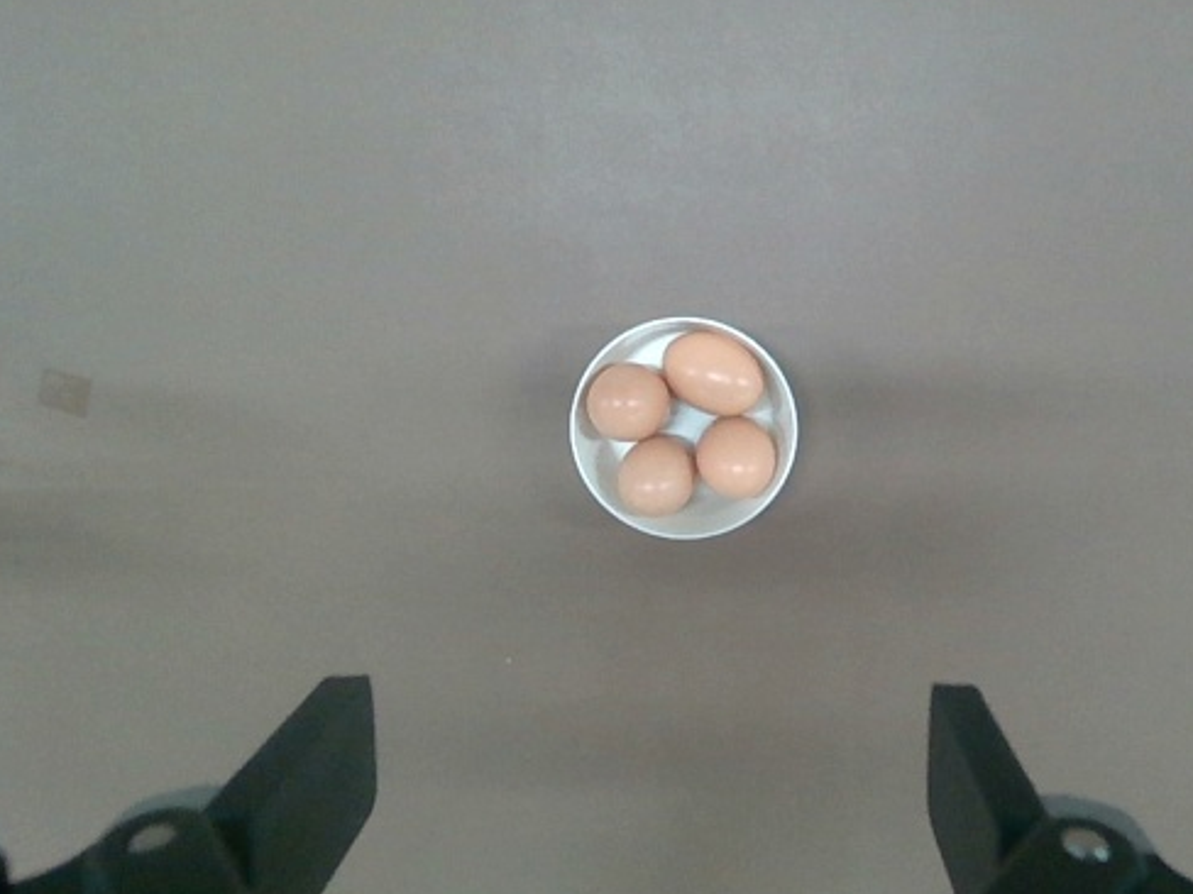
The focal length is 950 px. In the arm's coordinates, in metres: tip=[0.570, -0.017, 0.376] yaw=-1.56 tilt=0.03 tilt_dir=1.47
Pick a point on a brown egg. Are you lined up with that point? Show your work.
Brown egg: at (712, 372)
Going straight down, the gripper lands at: (713, 403)
Offset right in the picture ~ -0.001 m
Offset up in the picture ~ 0.017 m
Picture right, in the arm's axes = (cos(yaw), sin(yaw)) = (cos(-1.56), sin(-1.56)) = (0.011, -1.000)
Picture up, in the arm's axes = (-sin(yaw), cos(yaw)) = (1.000, 0.011)
Move = offset right * picture right + offset up * picture up = -0.001 * (0.011, -1.000) + 0.017 * (1.000, 0.011) = (0.017, 0.001) m
Target = tip + move = (0.570, -0.017) + (0.017, 0.001) = (0.587, -0.016) m
Distance to move = sqrt(0.017**2 + 0.001**2) = 0.017 m
Lined up (within 0.02 m)? 0.017 < 0.02, so yes
